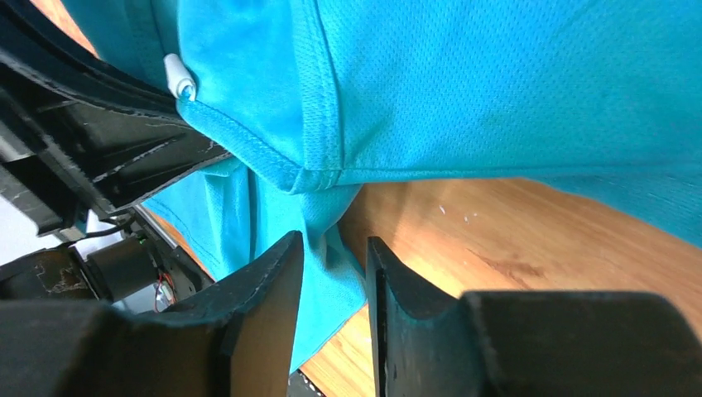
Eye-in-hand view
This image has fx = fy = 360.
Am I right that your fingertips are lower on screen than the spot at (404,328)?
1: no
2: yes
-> 1
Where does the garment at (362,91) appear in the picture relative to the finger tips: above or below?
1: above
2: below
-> 1
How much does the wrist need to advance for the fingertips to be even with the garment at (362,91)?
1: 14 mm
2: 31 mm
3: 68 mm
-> 1
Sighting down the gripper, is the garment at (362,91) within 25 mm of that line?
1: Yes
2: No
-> 2
